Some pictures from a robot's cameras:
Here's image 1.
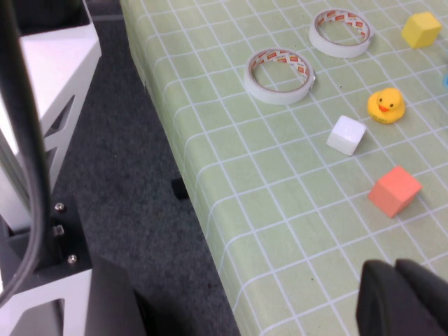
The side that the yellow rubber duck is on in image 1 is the right.
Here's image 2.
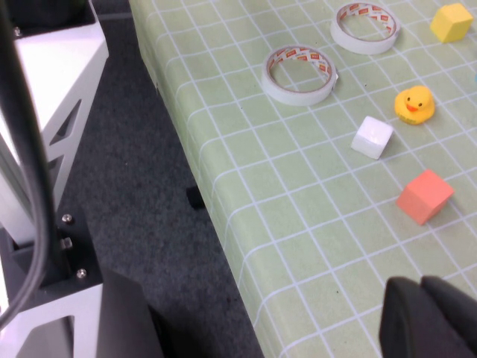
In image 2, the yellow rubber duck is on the right.
